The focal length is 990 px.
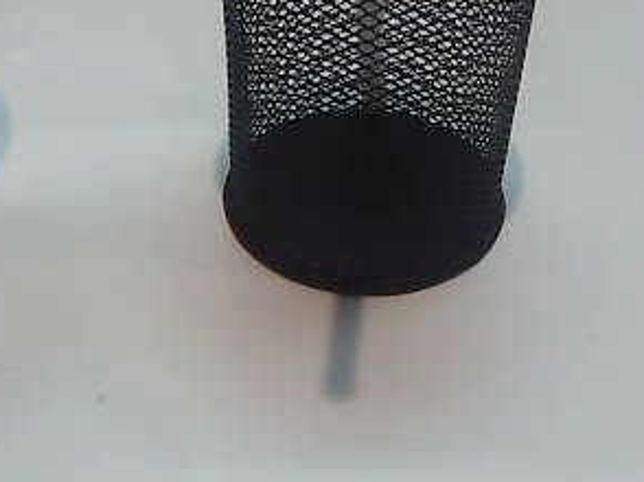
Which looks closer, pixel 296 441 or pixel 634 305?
pixel 296 441

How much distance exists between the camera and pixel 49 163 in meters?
0.309

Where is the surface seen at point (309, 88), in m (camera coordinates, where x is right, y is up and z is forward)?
(-0.003, 0.036, 0.236)

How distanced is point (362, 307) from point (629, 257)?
7.8cm

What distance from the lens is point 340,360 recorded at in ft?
0.831

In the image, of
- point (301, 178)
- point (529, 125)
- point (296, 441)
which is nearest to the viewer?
point (296, 441)

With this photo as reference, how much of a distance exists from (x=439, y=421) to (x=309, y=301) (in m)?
0.050

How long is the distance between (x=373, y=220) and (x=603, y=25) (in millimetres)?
168

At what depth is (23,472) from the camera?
22.6 centimetres

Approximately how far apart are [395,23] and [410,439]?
96 mm

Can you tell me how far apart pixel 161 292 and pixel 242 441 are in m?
0.054

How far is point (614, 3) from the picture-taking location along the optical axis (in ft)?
1.278

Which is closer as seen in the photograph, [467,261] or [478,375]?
[478,375]

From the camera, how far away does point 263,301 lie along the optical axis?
0.268m

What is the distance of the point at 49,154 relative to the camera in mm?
311

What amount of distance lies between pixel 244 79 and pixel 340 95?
0.029 meters

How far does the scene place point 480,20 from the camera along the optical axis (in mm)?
226

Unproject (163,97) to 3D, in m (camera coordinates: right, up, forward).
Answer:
(-0.054, 0.049, 0.336)

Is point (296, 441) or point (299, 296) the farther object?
point (299, 296)

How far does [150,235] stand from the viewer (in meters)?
0.285

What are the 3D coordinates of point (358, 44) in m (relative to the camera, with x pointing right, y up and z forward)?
(0.008, 0.044, 0.224)

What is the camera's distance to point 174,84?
1.122 feet

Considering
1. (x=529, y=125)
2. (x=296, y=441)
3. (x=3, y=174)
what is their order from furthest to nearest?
(x=529, y=125) → (x=3, y=174) → (x=296, y=441)
